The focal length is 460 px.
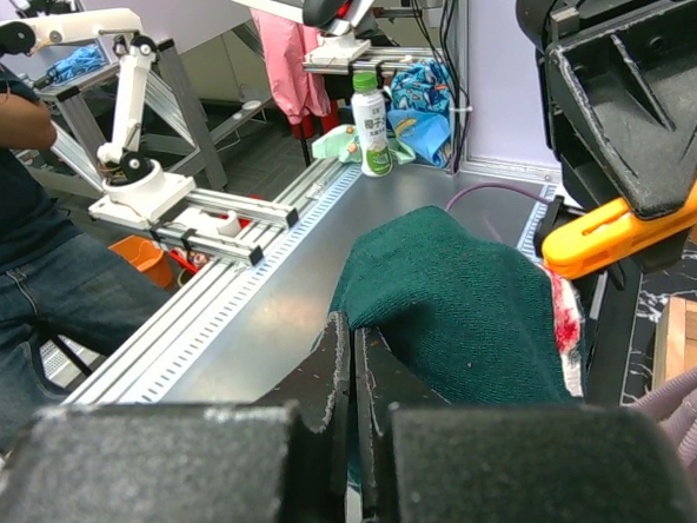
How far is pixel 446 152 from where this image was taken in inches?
34.58

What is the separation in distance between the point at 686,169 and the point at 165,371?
629 millimetres

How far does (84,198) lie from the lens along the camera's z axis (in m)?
2.477

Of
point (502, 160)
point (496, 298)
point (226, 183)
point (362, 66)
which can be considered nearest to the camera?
point (496, 298)

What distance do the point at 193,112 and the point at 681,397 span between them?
2.467 meters

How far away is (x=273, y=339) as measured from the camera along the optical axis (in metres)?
0.639

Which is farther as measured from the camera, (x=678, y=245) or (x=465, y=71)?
(x=465, y=71)

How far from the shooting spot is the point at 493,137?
2.767 feet

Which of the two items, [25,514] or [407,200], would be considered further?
[407,200]

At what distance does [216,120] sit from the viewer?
2.900m

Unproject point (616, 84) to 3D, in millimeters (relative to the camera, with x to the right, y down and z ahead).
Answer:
(103, -68, 173)

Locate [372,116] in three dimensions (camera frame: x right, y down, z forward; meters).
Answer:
(0.043, -0.257, 0.815)

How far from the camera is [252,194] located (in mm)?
2432

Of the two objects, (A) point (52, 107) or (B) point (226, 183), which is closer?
(A) point (52, 107)

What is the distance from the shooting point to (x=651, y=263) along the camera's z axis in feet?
0.523

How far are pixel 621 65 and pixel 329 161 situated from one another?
819mm

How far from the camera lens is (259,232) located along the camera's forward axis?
83.0cm

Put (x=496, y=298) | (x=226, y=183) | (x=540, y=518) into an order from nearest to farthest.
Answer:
(x=540, y=518)
(x=496, y=298)
(x=226, y=183)

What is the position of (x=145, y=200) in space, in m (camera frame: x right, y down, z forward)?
(-0.378, -0.113, 0.863)

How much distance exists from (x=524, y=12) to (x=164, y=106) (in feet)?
7.828

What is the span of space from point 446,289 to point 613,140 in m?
0.085

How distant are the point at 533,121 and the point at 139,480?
2.837ft

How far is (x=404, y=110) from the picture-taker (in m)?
0.897
